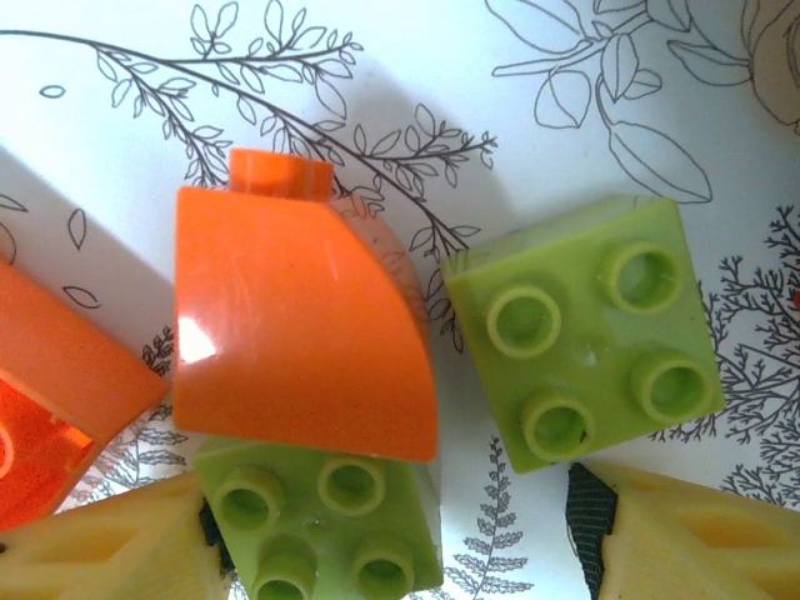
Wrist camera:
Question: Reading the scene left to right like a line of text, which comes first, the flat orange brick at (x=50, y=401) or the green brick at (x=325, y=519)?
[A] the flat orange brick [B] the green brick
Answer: [A] the flat orange brick

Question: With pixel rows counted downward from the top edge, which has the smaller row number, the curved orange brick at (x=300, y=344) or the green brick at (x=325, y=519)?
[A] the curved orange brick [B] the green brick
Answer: [A] the curved orange brick

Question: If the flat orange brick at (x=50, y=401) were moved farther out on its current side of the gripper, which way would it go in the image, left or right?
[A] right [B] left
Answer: [B] left

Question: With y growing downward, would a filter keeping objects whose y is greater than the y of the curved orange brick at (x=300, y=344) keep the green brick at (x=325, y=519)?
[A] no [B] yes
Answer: [B] yes

